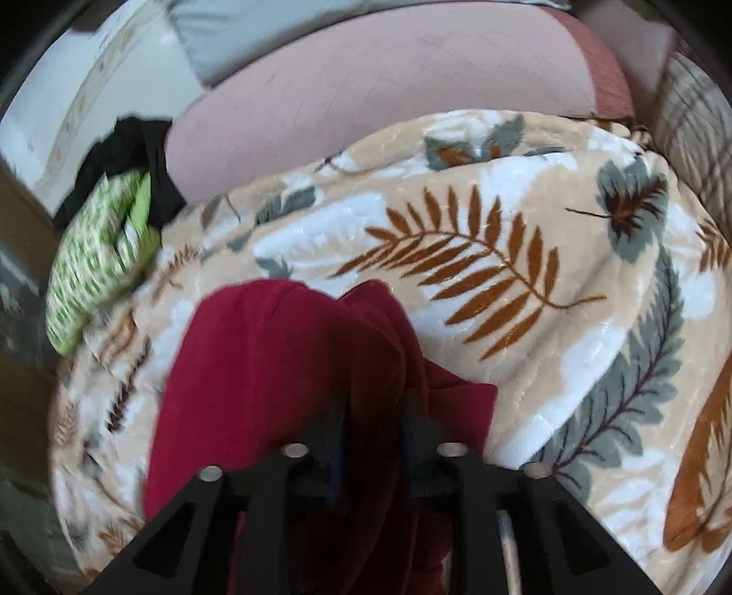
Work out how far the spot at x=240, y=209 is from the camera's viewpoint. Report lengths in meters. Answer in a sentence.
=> The camera sees the spot at x=240, y=209 at a depth of 0.341 meters.
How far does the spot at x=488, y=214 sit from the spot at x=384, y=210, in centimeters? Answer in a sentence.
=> The segment joining the spot at x=384, y=210 and the spot at x=488, y=214 has a length of 8.5 centimeters.
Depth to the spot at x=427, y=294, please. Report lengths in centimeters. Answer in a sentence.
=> From the lens, the spot at x=427, y=294 is about 19.1 centimeters away.
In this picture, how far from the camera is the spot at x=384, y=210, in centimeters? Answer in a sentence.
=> The estimated depth of the spot at x=384, y=210 from the camera is 21.6 centimeters.
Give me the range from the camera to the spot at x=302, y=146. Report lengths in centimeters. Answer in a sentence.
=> Seen from the camera, the spot at x=302, y=146 lies at a depth of 29.0 centimeters.
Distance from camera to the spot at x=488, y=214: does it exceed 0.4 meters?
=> Nope.
